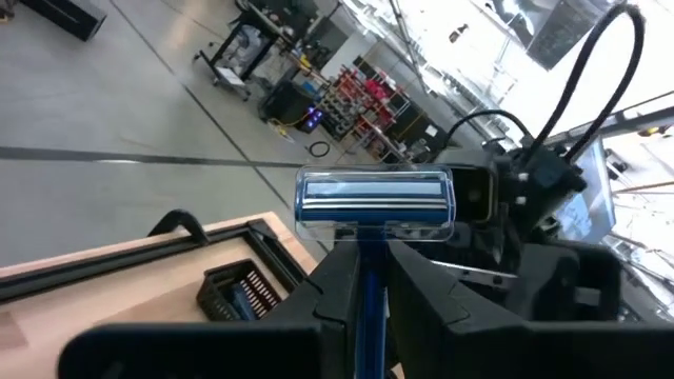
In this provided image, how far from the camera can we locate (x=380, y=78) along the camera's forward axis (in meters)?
4.643

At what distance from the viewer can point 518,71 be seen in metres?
3.776

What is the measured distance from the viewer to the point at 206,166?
2.547 m

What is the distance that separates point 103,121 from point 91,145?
12.07 inches

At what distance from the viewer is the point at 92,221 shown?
150.3cm

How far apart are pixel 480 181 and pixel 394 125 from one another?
4.640 metres

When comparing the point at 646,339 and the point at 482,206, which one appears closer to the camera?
the point at 646,339

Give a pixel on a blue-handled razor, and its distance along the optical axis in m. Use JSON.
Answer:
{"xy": [371, 200], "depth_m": 0.096}

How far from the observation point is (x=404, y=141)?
4751mm

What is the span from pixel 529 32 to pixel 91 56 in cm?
378.9

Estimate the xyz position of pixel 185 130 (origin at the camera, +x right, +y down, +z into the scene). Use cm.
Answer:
(-123.1, -50.2, 271.3)

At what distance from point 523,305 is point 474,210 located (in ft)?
0.252

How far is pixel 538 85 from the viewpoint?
144.10 inches

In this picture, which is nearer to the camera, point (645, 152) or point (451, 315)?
point (451, 315)

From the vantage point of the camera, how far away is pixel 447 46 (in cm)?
431.5

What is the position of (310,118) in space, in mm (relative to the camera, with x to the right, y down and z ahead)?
(-398, -992, 4554)

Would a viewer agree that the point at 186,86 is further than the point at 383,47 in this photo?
No

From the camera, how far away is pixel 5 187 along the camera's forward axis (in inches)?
52.59
